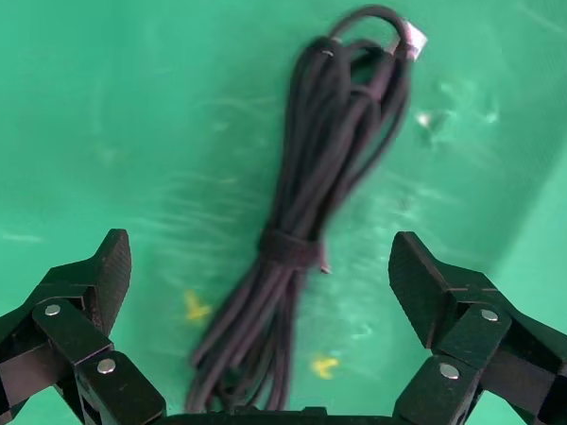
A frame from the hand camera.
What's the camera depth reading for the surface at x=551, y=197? 19.0 cm.
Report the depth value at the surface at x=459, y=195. 18.5 cm.
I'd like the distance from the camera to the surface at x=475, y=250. 19.0 cm.
